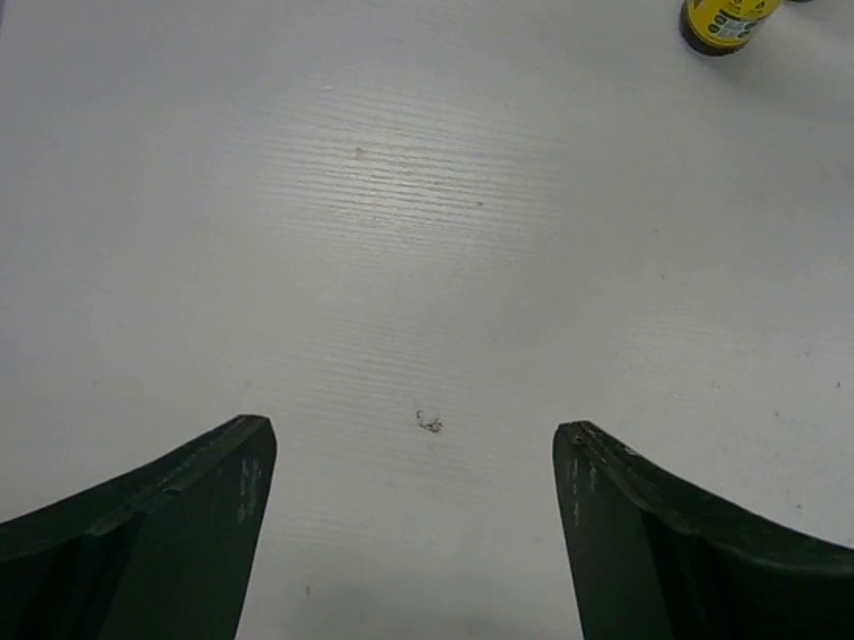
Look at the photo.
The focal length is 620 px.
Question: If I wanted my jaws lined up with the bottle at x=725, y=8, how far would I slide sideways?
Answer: I'd say 15.6 centimetres right.

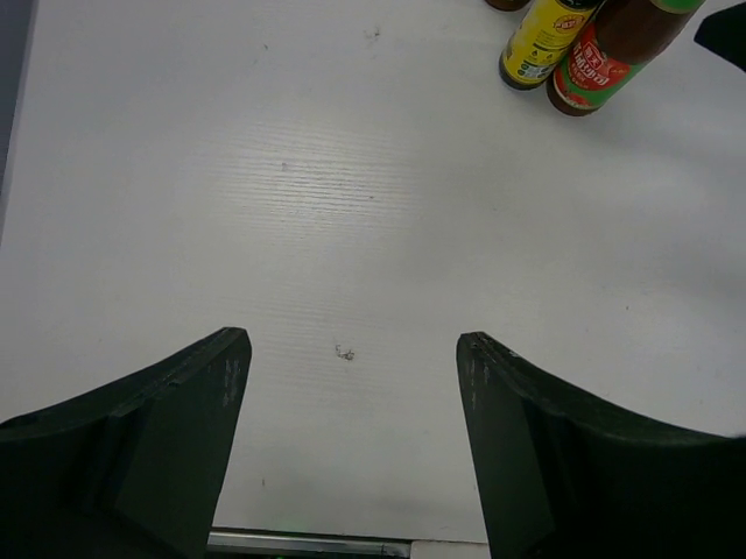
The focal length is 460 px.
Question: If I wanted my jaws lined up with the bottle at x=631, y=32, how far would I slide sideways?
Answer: I'd say 17.0 centimetres right.

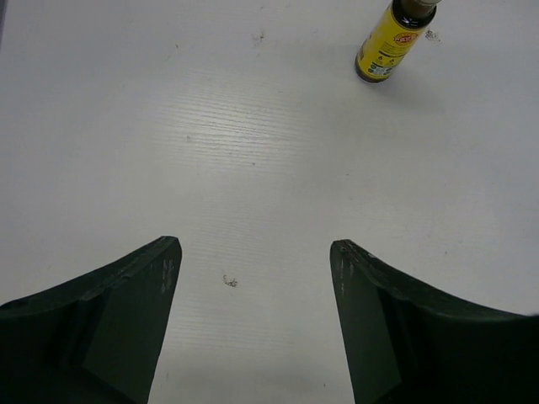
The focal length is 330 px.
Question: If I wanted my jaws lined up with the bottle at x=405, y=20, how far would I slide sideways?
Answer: I'd say 11.8 centimetres right.

